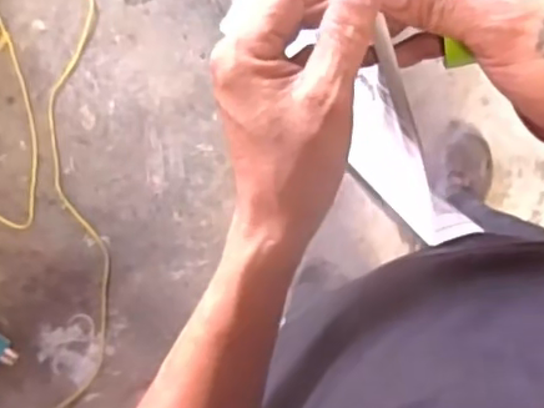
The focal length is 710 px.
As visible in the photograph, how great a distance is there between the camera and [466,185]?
1366 mm

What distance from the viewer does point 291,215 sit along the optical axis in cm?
35.2

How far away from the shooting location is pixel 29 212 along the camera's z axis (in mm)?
1415

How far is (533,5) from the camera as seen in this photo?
32.8 cm

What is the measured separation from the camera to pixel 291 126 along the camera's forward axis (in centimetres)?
33.8

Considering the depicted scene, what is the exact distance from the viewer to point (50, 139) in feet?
4.608

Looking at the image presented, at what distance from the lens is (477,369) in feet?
1.019

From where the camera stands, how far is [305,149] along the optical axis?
0.340 m

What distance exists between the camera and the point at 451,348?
1.067ft
